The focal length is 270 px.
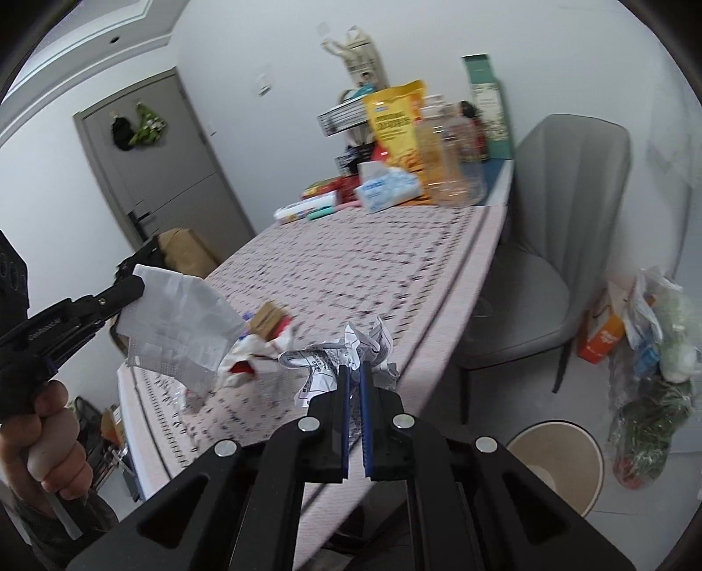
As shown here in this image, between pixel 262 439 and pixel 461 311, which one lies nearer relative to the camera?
pixel 262 439

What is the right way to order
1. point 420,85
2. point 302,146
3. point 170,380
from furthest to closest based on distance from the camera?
point 302,146 > point 420,85 > point 170,380

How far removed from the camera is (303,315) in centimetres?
38.0

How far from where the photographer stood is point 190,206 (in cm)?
160.5

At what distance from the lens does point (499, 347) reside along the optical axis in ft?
1.807

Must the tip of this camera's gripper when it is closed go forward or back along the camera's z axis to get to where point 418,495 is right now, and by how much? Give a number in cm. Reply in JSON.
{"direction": "back", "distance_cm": 8.1}

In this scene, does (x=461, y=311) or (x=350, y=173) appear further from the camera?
(x=350, y=173)

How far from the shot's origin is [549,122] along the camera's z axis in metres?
0.486

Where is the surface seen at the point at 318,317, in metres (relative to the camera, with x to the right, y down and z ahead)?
(-0.044, 0.022, 0.365)

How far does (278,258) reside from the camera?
1.892 feet

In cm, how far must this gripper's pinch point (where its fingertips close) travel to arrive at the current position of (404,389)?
12.9

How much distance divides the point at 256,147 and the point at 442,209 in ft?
4.530

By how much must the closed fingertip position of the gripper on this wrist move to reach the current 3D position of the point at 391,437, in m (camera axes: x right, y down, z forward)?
(0.011, 0.006, -0.054)

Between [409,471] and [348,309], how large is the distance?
0.968 feet

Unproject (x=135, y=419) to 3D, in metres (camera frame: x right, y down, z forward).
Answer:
(-0.373, 0.204, 0.321)

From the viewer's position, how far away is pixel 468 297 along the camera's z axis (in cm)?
29.8

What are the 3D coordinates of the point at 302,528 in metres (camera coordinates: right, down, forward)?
(-0.039, 0.184, 0.159)

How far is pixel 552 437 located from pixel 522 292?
15.66 inches

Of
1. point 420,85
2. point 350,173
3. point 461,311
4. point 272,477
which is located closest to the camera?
point 272,477

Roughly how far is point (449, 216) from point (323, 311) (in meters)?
0.297

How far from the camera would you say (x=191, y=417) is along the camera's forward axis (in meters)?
0.291

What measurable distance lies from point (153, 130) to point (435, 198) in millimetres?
1881

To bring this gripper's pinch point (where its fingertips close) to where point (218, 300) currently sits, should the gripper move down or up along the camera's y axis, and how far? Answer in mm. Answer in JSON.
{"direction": "up", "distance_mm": 37}

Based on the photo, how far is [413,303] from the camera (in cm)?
32.3

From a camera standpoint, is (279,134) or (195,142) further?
(195,142)

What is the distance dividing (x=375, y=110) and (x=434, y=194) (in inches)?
13.29

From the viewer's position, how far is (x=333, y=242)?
0.537 metres
